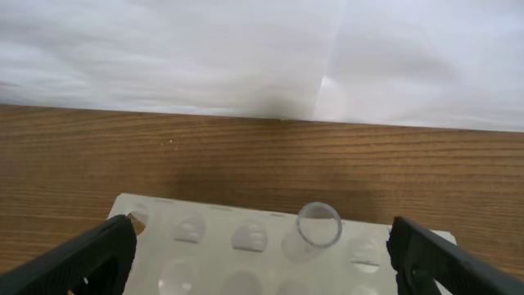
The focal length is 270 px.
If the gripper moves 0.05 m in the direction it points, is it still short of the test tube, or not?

No

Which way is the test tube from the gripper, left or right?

right

